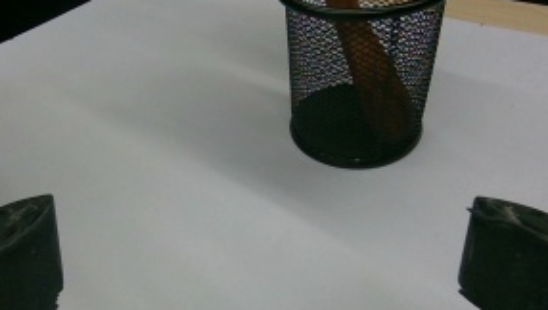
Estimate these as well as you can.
| distant one of point 54,43, point 54,268 | Point 54,43. |
| estimated depth of point 54,2 | 75 centimetres. |
| more distant of point 481,132 / point 288,90 | Point 288,90. |
| deeper of point 276,230 and point 481,25 | Point 481,25. |
